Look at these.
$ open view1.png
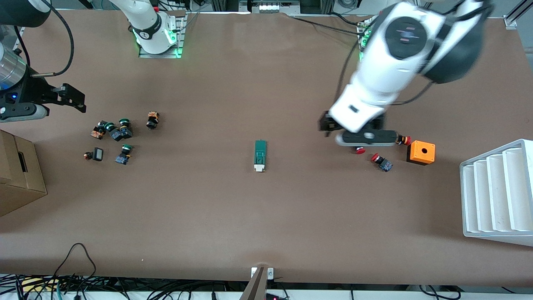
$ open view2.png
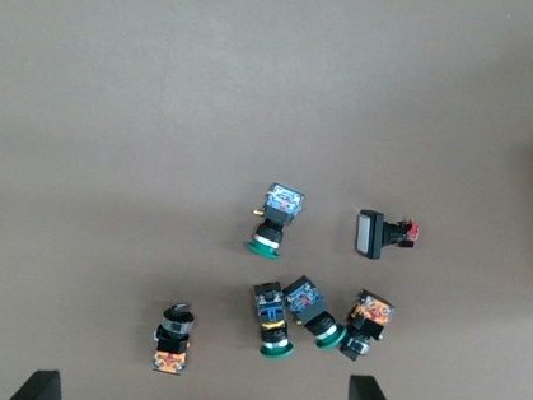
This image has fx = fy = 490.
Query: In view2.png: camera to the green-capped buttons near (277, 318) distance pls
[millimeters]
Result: 541 millimeters
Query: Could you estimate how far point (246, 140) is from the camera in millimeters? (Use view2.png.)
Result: 545 millimeters
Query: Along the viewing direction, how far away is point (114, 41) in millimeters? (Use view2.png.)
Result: 518 millimeters
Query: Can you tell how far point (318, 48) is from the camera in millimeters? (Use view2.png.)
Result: 537 millimeters
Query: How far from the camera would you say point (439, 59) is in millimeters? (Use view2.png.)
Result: 551 millimeters
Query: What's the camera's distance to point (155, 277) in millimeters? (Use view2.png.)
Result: 558 millimeters
